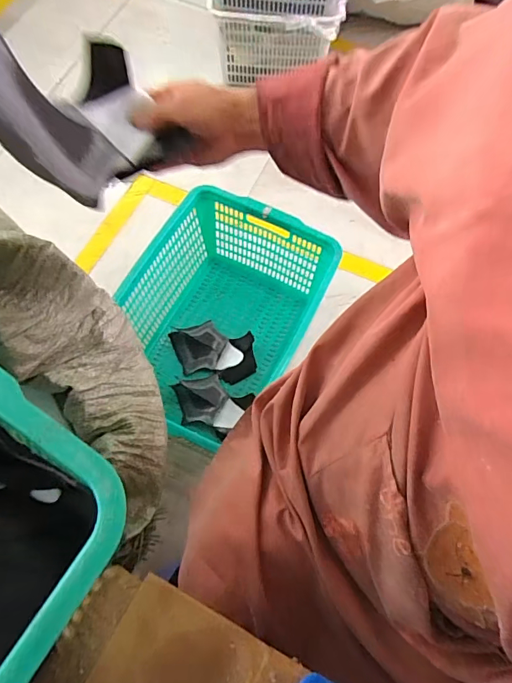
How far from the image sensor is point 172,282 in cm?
111.8

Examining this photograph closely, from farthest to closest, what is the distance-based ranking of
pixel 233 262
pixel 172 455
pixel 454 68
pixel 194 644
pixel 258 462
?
pixel 233 262, pixel 172 455, pixel 258 462, pixel 194 644, pixel 454 68

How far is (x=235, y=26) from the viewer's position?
1.335 meters

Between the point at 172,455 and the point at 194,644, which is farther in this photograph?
the point at 172,455

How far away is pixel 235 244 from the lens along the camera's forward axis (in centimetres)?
116.1

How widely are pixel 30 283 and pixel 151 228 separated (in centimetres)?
72.4

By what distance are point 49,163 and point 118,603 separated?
14.91 inches

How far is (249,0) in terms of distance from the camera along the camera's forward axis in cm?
128.2

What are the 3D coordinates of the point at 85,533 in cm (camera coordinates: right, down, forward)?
(-16.8, 19.0, 40.7)

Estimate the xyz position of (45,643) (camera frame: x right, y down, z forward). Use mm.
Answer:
(-123, 177, 236)

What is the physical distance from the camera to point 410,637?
0.364m

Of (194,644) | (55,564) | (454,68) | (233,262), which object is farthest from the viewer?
(233,262)

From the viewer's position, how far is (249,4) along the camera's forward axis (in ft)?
4.257

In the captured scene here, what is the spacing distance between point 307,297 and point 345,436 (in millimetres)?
809

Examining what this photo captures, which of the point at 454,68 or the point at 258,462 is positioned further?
the point at 258,462

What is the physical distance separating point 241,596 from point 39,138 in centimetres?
44.9

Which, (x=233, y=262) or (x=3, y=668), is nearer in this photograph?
(x=3, y=668)

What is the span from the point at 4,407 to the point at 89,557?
4.76 inches

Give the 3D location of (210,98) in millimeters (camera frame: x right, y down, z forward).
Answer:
(-46, -240, 456)

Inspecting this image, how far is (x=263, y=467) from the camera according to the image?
45.9 centimetres

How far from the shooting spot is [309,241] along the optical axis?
1031mm

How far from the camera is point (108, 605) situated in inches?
14.10

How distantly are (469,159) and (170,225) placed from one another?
0.884 metres
